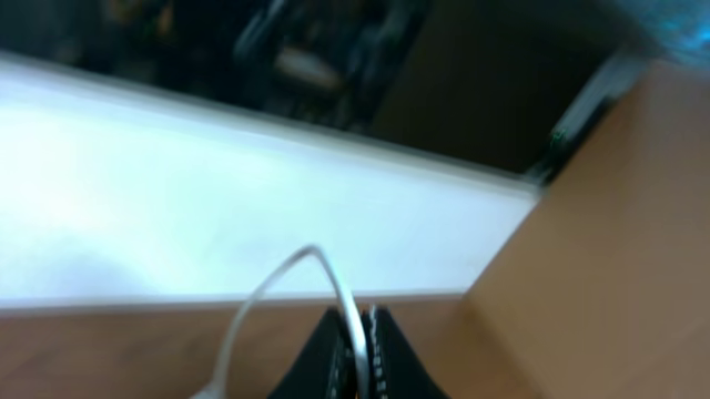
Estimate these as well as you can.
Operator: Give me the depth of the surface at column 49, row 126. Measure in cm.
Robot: Roughly 44.1 centimetres
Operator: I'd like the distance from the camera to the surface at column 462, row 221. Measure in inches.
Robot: Roughly 35.6 inches
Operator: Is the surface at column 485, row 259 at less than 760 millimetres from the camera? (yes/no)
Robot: No
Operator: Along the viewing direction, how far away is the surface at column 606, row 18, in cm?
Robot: Roughly 80.5 centimetres
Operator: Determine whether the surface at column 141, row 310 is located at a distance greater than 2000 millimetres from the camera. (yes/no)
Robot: No
